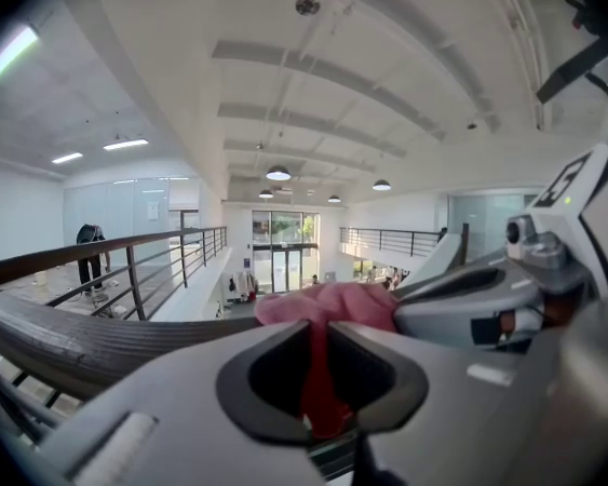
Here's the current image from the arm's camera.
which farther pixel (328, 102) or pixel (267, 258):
Pixel (267, 258).
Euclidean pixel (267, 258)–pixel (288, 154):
4.55 metres.
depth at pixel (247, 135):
3.79 metres.
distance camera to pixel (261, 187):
6.72 metres.
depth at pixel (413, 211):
4.93 metres.
